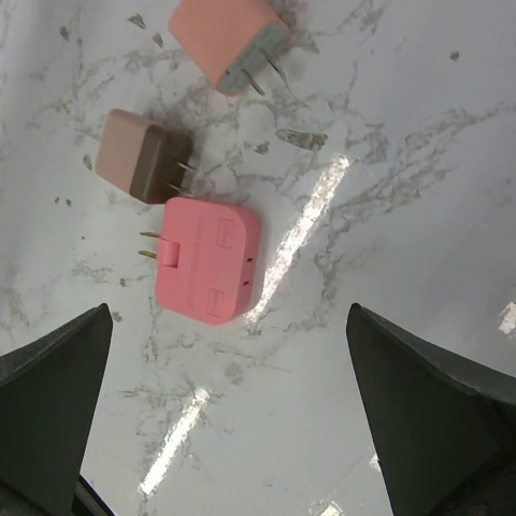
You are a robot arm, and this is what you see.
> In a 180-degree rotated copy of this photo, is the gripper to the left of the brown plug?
yes
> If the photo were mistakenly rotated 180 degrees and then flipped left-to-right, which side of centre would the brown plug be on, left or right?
left
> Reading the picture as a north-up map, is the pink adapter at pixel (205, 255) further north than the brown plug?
no
